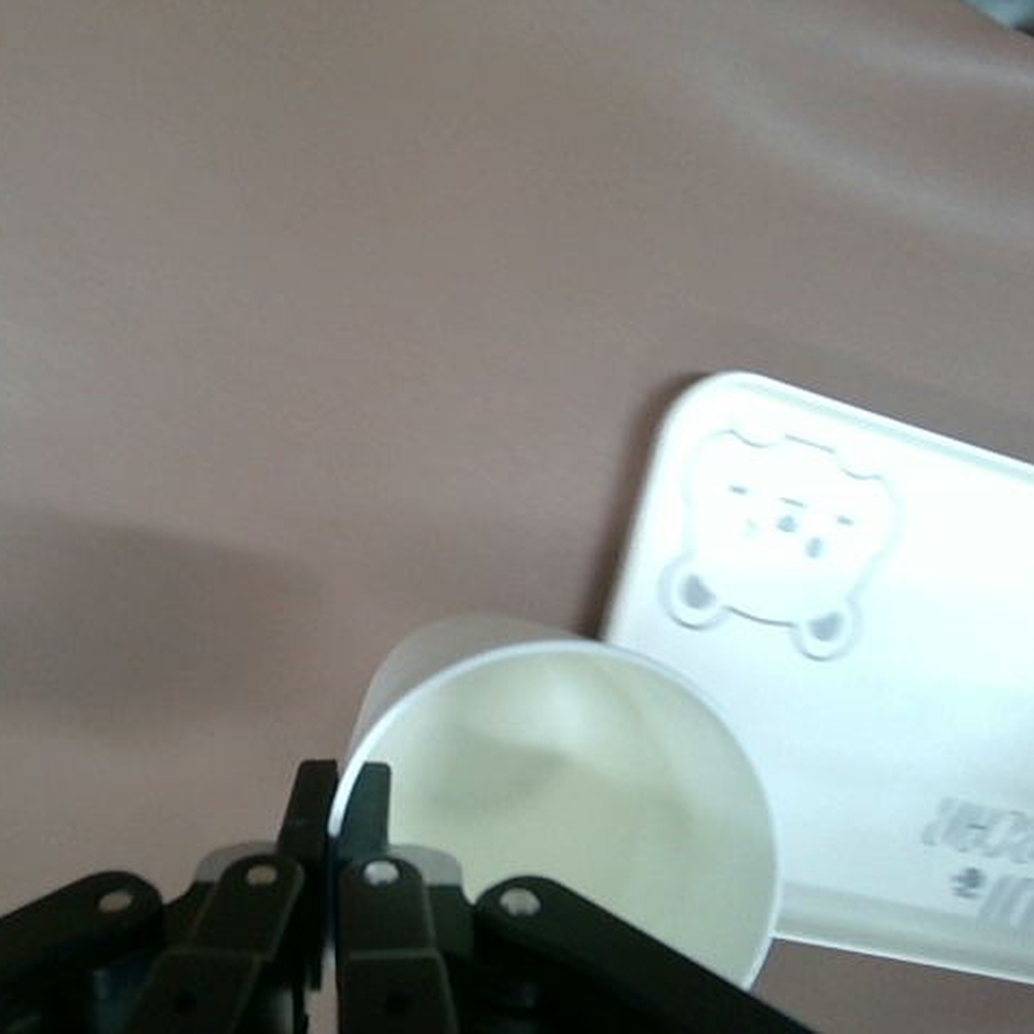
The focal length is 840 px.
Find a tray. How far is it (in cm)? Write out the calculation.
Location: (905, 710)
Edges: (816, 941), (911, 427)
Span in the image = √((911 - 816)² + (941 - 427)²) = 523 px
True span ≈ 22.2 cm
Depth = focal length × true span / span in the image = 840 × 22.2 / 523 = 35.7 cm
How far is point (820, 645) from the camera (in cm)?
35.1
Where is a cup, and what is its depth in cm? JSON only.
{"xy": [561, 775], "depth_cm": 20.0}
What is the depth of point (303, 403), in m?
0.310
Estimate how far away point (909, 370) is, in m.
0.351
